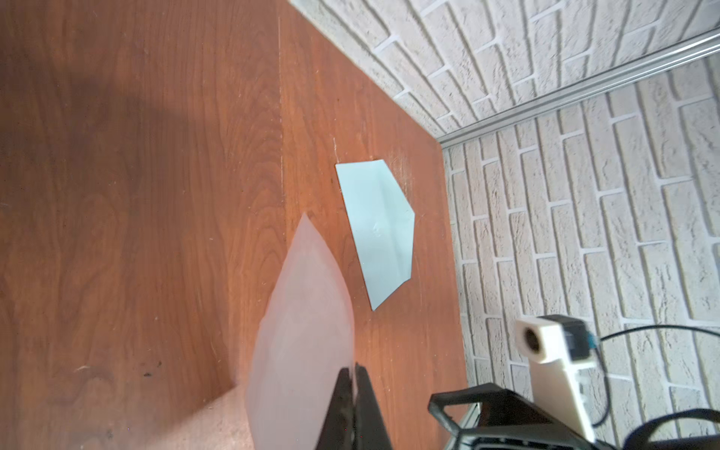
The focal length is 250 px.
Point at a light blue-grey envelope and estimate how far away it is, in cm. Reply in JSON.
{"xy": [381, 214], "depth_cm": 45.4}
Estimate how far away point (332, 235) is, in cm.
35.0
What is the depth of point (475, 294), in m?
0.744
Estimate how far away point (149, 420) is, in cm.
17.8
